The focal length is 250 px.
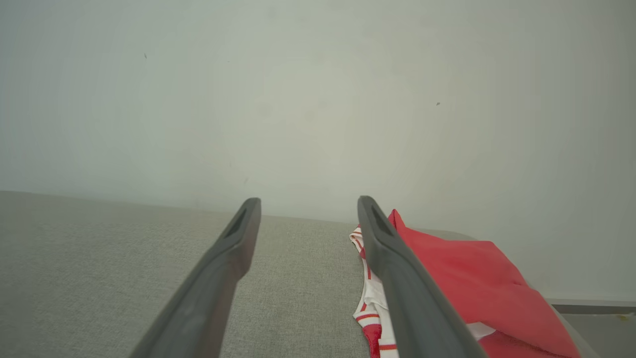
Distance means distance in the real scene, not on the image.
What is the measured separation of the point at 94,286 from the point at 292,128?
394mm

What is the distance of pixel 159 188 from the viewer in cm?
56.2

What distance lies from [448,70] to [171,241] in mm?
551

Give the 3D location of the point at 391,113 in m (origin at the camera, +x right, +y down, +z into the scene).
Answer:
(0.142, -0.168, 0.486)

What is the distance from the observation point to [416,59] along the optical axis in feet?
1.478

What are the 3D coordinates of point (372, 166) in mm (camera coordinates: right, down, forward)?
(113, -67, 528)

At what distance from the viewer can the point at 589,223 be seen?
564 millimetres

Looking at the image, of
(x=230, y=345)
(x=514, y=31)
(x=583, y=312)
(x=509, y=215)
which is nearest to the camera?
(x=230, y=345)

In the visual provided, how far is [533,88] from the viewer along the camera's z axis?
461 millimetres

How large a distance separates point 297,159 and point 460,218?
40.3cm

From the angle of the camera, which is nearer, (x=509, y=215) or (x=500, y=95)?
(x=500, y=95)

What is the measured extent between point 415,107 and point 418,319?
497 mm

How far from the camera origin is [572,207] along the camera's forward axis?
54.9 cm

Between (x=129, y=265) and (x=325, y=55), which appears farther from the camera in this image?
(x=325, y=55)

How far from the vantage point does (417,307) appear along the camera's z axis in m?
0.063

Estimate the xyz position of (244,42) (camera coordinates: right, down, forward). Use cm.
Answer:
(-14.1, -28.8, 44.6)

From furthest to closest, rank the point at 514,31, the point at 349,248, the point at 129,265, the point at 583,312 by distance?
the point at 583,312
the point at 514,31
the point at 349,248
the point at 129,265

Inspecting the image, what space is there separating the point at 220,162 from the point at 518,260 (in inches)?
30.17

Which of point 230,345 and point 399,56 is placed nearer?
point 230,345

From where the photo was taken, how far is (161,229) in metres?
0.347

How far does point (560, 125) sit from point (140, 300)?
76.0cm

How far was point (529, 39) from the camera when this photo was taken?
432mm

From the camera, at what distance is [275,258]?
1.018ft
